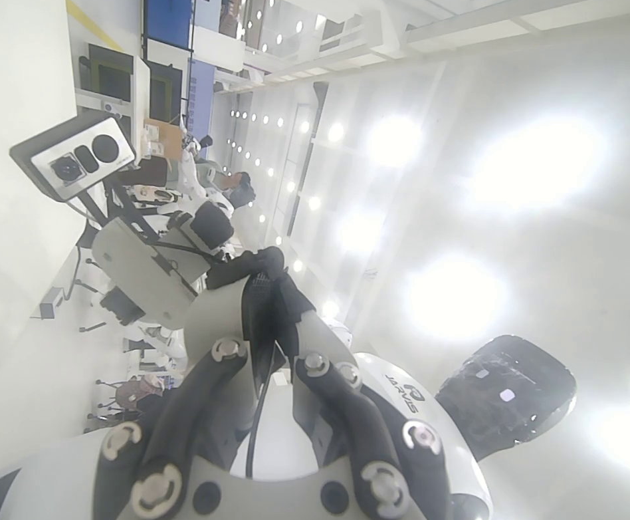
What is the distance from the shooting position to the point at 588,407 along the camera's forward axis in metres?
2.450

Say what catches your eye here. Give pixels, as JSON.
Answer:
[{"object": "zip tie", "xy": [256, 409]}]

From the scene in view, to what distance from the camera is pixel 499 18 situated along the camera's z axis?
3.338 meters

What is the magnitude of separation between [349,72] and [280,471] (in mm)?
6181

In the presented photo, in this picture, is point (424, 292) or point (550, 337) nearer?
point (550, 337)

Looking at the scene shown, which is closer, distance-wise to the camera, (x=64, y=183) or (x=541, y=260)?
(x=64, y=183)

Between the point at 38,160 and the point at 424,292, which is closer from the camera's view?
the point at 38,160

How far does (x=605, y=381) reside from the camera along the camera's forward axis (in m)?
2.404

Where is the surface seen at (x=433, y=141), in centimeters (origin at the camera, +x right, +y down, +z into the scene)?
(140.5, -141.0, 400.9)

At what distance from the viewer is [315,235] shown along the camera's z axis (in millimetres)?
5964

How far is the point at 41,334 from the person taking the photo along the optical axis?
184.7 centimetres

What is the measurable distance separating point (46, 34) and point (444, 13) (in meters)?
4.897

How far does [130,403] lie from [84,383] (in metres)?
0.541

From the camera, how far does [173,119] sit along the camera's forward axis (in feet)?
8.935

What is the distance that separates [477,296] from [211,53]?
584.3 centimetres

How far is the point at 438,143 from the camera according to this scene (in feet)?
12.941

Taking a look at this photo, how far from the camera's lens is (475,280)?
10.972ft

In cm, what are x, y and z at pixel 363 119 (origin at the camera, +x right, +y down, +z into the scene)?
(71.7, -219.5, 509.3)
